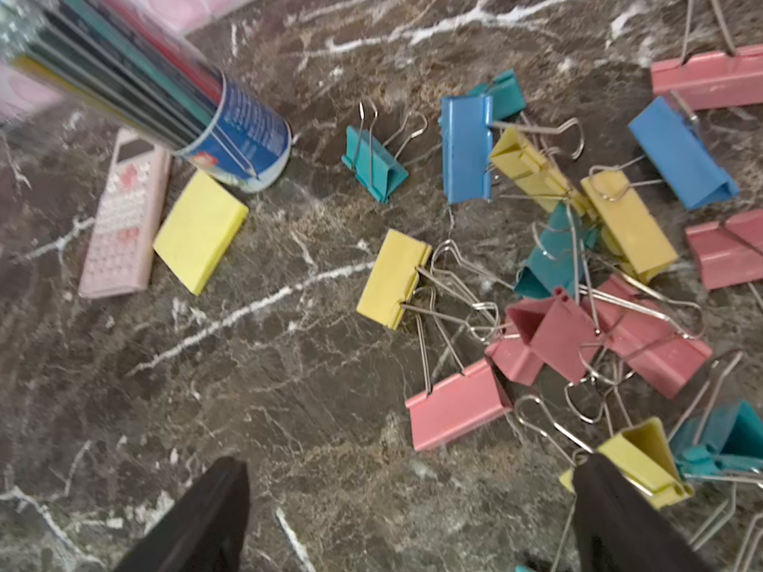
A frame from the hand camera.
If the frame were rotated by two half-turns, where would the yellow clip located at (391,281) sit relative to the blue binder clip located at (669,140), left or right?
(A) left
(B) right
A

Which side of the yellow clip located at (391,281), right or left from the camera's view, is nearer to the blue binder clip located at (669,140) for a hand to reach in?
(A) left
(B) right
B

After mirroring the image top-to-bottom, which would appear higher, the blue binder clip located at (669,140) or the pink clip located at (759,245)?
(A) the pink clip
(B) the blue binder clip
A

